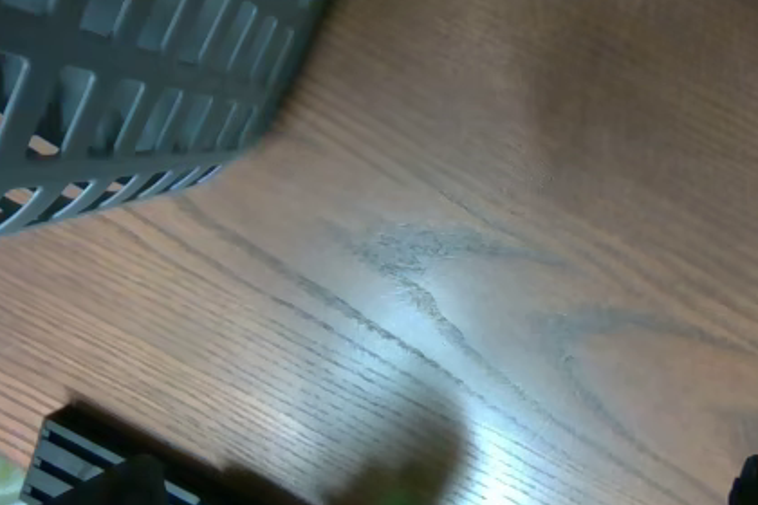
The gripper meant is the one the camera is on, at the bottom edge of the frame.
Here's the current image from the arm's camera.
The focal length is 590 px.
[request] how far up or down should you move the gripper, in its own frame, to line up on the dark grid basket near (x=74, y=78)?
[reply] Up 0.054 m
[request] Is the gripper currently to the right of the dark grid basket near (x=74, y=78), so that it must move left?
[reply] Yes
